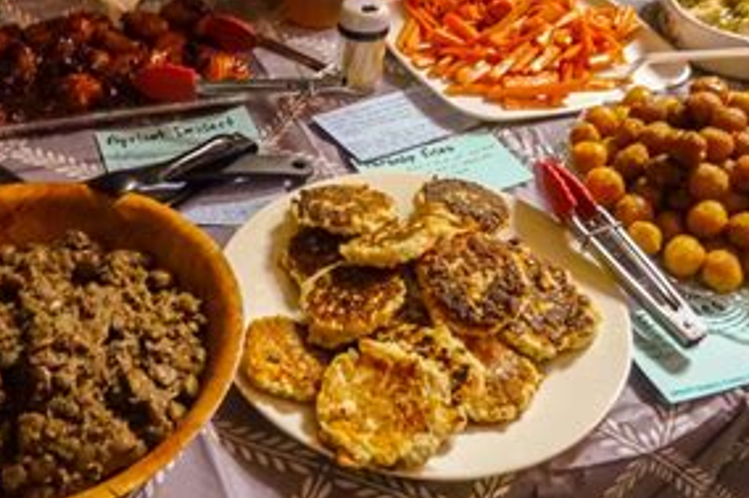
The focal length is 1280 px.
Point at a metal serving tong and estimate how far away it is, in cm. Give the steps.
Location: (618, 251)
Edges: (539, 162), (700, 341)
Size in pixels = √((700 - 539)² + (341 - 162)²) = 241 px
Physical size ≈ 17.9 cm
Distance from the camera = focal length × physical size / size in pixels = 1280 × 17.9 / 241 = 95.1 cm
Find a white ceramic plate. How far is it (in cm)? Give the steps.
Location: (468, 449)
Edges: (236, 270), (615, 396)
Size in pixels = √((615 - 236)² + (396 - 270)²) = 399 px
Physical size ≈ 26.4 cm
Distance from the camera = focal length × physical size / size in pixels = 1280 × 26.4 / 399 = 84.7 cm
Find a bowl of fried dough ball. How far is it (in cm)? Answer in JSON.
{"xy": [745, 191], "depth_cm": 98.7}
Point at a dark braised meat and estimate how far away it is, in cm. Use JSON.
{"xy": [54, 67], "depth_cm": 107.1}
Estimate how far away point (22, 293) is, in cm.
77.8
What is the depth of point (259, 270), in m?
0.908
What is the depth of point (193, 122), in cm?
107.3
